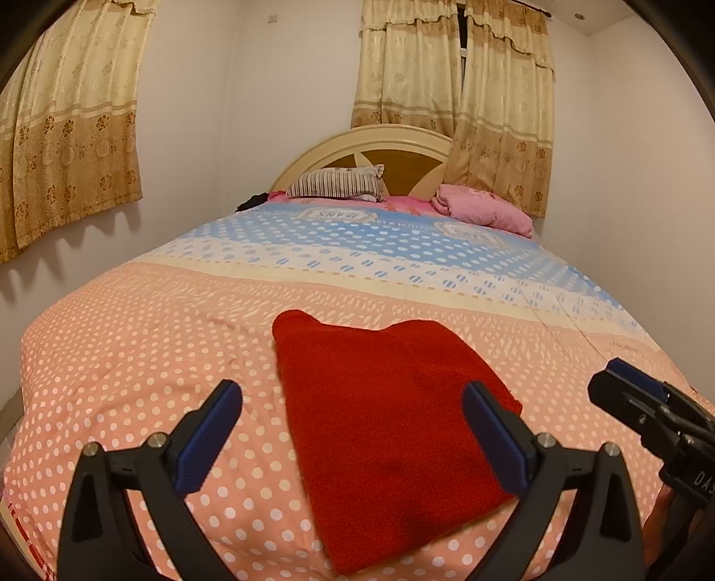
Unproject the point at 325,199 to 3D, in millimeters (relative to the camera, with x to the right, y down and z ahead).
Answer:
(-144, -626, 1546)

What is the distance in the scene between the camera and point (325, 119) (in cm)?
166.6

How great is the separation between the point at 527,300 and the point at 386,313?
362 millimetres

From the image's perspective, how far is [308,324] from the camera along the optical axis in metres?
0.309

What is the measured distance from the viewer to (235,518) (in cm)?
15.1

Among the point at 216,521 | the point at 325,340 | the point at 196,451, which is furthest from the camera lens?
the point at 325,340

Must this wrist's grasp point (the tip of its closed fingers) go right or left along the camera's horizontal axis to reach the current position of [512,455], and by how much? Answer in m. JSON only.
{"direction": "right", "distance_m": 0.050}

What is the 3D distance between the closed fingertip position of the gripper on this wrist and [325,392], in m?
0.101

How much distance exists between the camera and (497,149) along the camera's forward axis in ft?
4.817

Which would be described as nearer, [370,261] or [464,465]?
[464,465]

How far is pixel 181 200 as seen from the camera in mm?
1595

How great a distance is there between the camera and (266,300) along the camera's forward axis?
449 mm

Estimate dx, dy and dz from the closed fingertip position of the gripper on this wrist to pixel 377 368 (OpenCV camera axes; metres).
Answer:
(0.027, 0.025, 0.117)

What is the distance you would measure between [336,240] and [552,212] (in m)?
1.896

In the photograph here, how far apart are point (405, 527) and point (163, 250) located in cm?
83.7

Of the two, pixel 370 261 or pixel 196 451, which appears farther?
pixel 370 261

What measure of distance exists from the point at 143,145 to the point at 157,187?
31.8 cm

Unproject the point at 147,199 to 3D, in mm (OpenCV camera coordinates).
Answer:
(-1271, -661, 1283)

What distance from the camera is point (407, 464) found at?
16.7 cm

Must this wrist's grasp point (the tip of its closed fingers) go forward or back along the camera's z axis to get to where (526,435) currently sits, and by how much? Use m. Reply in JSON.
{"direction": "back", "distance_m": 0.064}

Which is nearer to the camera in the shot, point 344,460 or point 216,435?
point 216,435

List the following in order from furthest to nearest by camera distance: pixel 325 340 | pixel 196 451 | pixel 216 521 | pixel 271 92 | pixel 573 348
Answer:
pixel 271 92 → pixel 573 348 → pixel 325 340 → pixel 216 521 → pixel 196 451

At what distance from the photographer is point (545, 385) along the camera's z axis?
29.0cm

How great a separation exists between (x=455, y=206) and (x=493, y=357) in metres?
1.215

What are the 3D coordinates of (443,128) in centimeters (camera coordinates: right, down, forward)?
(66.2, -124.4, 155.3)

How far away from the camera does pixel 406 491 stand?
5.89 inches

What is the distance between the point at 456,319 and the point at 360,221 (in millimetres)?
712
